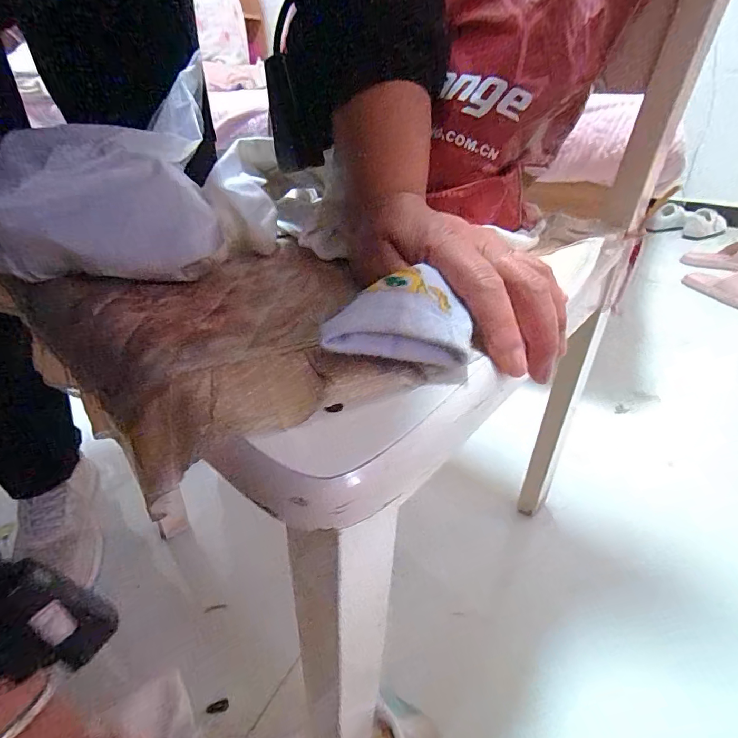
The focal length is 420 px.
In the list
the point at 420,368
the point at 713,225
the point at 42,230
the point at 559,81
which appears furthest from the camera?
the point at 713,225

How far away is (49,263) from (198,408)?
17.1cm

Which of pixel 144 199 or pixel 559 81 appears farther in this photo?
pixel 559 81

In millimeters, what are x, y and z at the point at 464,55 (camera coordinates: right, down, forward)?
(67, -220, 298)

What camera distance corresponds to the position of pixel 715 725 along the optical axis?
1071 millimetres

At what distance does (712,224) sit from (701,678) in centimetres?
144.9

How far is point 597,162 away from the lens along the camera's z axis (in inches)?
24.76

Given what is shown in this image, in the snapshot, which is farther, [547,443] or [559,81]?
[547,443]

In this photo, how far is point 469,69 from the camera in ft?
0.97

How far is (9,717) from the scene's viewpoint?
238 mm

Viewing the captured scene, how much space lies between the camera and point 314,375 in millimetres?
191

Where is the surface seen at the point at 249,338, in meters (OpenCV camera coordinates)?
(-0.061, -0.016, 0.214)

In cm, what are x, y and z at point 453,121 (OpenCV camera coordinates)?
(5.9, -17.4, 29.9)

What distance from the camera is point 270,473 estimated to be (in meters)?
0.15

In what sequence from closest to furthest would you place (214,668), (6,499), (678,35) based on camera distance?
(678,35)
(214,668)
(6,499)

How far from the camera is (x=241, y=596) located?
52.0 cm

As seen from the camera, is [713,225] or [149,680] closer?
[149,680]

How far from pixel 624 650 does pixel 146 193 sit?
167.2cm

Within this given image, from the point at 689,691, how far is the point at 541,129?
144.8cm

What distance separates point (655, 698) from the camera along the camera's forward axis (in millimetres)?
1142

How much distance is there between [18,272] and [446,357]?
0.27 meters

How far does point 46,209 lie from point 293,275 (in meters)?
0.14

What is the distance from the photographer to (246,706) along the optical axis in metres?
0.44
